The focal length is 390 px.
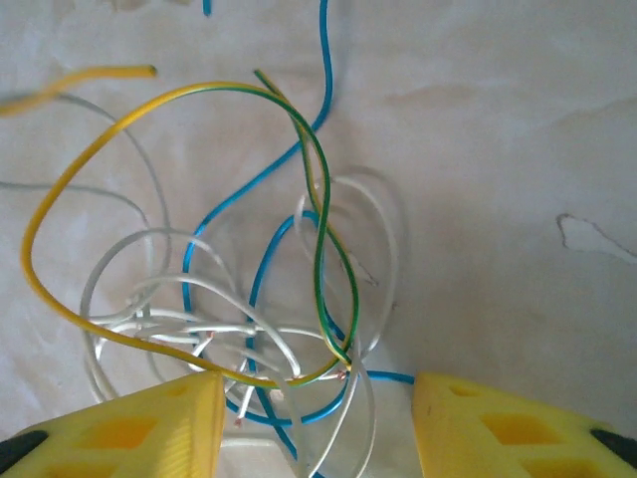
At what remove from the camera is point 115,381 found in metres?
0.13

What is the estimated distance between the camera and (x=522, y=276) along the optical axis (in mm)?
87

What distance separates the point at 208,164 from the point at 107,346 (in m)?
0.07

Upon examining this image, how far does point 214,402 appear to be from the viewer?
84mm

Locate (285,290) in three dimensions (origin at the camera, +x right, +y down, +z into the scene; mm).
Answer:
(-9, 13, 110)

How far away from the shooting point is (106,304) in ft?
0.45

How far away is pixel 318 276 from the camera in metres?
0.10

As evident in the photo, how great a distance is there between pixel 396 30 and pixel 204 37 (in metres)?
0.06

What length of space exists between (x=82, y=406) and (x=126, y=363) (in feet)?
0.09

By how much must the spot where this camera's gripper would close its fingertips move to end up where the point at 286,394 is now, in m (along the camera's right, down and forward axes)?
(-0.010, 0.006, 0.013)

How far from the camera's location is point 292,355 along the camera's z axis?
10.7 centimetres

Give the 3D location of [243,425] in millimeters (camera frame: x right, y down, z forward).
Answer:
(-22, 53, 113)

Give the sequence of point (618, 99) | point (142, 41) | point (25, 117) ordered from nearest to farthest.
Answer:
1. point (618, 99)
2. point (142, 41)
3. point (25, 117)

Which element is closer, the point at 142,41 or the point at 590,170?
the point at 590,170

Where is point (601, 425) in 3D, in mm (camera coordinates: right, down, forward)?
(48, 31, 66)

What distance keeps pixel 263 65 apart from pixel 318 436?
0.11 metres

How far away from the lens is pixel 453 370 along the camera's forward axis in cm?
9.2

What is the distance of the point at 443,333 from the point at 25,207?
16.9 centimetres

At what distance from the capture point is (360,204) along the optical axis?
10.3 centimetres

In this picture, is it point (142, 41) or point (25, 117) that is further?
point (25, 117)

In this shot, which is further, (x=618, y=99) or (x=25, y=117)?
(x=25, y=117)

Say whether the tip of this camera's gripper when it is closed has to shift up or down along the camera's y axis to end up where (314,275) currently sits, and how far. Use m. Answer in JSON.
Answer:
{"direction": "up", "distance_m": 0.027}

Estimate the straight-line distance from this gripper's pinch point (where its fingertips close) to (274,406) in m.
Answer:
0.02

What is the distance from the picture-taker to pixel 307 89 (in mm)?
111

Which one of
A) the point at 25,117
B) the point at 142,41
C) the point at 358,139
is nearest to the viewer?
the point at 358,139

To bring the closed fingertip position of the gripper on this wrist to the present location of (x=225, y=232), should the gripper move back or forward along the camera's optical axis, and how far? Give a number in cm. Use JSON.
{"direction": "forward", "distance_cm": 2.6}

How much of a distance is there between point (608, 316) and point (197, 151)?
0.385 feet
